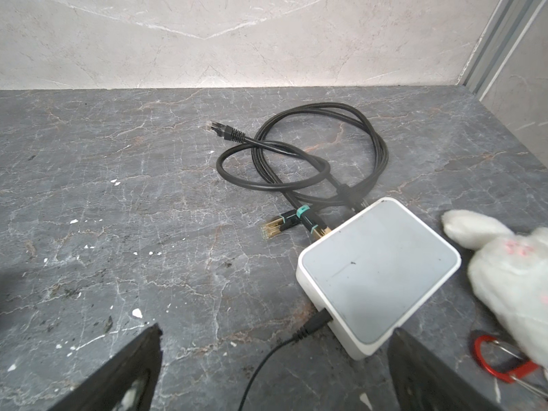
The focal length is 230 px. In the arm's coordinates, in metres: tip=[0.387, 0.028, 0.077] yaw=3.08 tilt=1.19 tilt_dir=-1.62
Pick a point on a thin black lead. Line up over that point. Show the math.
Thin black lead: pixel (310, 326)
Going straight down, the gripper lands at: (275, 368)
Error right in the image ≈ 0.023 m
Error up in the image ≈ 0.018 m
Image right, in the arm's axes = (cos(yaw), sin(yaw)) = (cos(3.08), sin(3.08)) = (-0.998, 0.062)
Image up, in the arm's axes = (-sin(yaw), cos(yaw)) = (-0.062, -0.998)
Move = error right * image right + error up * image up = 0.023 * (-0.998, 0.062) + 0.018 * (-0.062, -0.998) = (-0.024, -0.017) m
Target = tip + move = (0.387, 0.028) + (-0.024, -0.017) = (0.363, 0.011) m
Distance to move = sqrt((-0.024)^2 + (-0.017)^2) = 0.029 m
Lined up to begin with (within 0.02 m)? 0.029 >= 0.02, so no
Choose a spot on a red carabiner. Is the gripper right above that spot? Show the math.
Red carabiner: pixel (494, 355)
Going straight down, the gripper lands at: (275, 368)
Error right in the image ≈ 0.139 m
Error up in the image ≈ 0.005 m
Image right, in the arm's axes = (cos(yaw), sin(yaw)) = (cos(3.08), sin(3.08)) = (-0.998, 0.062)
Image up, in the arm's axes = (-sin(yaw), cos(yaw)) = (-0.062, -0.998)
Move = error right * image right + error up * image up = 0.139 * (-0.998, 0.062) + 0.005 * (-0.062, -0.998) = (-0.139, 0.004) m
Target = tip + move = (0.387, 0.028) + (-0.139, 0.004) = (0.248, 0.032) m
Distance to move = sqrt((-0.139)^2 + 0.004^2) = 0.139 m
Lined up (within 0.02 m)? 0.139 >= 0.02, so no
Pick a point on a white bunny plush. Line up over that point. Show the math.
White bunny plush: pixel (536, 288)
Going straight down, the gripper lands at: (275, 368)
Error right in the image ≈ 0.152 m
Error up in the image ≈ 0.029 m
Image right, in the arm's axes = (cos(yaw), sin(yaw)) = (cos(3.08), sin(3.08)) = (-0.998, 0.062)
Image up, in the arm's axes = (-sin(yaw), cos(yaw)) = (-0.062, -0.998)
Move = error right * image right + error up * image up = 0.152 * (-0.998, 0.062) + 0.029 * (-0.062, -0.998) = (-0.153, -0.020) m
Target = tip + move = (0.387, 0.028) + (-0.153, -0.020) = (0.234, 0.008) m
Distance to move = sqrt((-0.153)^2 + (-0.020)^2) = 0.154 m
Lined up to begin with (within 0.02 m)? 0.154 >= 0.02, so no
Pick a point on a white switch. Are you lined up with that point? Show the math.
White switch: pixel (379, 274)
Going straight down, the gripper lands at: (275, 368)
Error right in the image ≈ 0.071 m
Error up in the image ≈ 0.046 m
Image right, in the arm's axes = (cos(yaw), sin(yaw)) = (cos(3.08), sin(3.08)) = (-0.998, 0.062)
Image up, in the arm's axes = (-sin(yaw), cos(yaw)) = (-0.062, -0.998)
Move = error right * image right + error up * image up = 0.071 * (-0.998, 0.062) + 0.046 * (-0.062, -0.998) = (-0.074, -0.042) m
Target = tip + move = (0.387, 0.028) + (-0.074, -0.042) = (0.313, -0.014) m
Distance to move = sqrt((-0.074)^2 + (-0.042)^2) = 0.085 m
Lined up (within 0.02 m)? 0.085 >= 0.02, so no
